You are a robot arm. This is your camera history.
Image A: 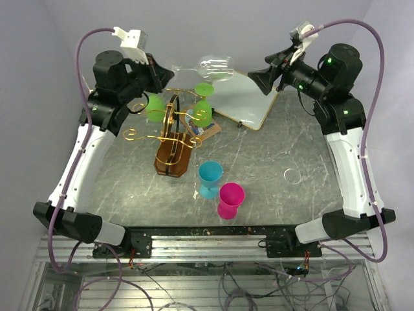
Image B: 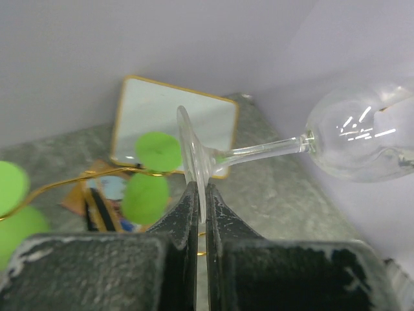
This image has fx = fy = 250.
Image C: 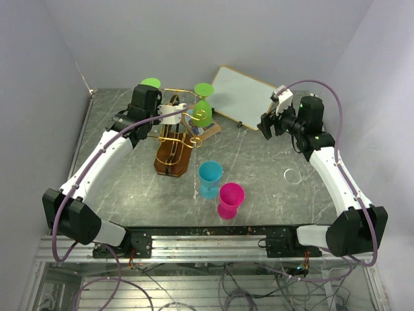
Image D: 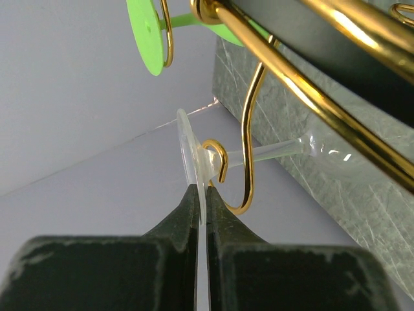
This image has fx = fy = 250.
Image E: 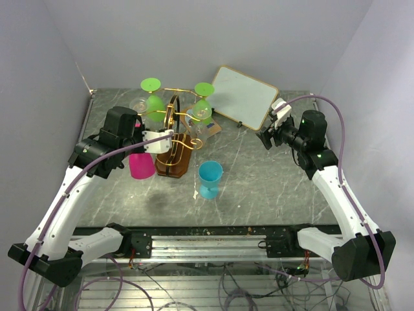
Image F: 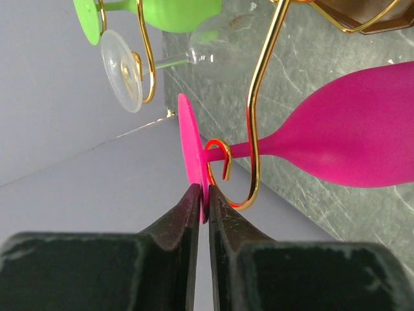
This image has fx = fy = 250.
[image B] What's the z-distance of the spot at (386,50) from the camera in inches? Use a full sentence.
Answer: By my estimate, the spot at (386,50) is 24.7 in from the camera.
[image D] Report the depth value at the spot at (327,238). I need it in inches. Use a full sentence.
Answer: The z-distance from the camera to the spot at (327,238) is 19.2 in.
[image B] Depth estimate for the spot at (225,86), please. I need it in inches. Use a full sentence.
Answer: From where the picture was taken, the spot at (225,86) is about 34.0 in away.
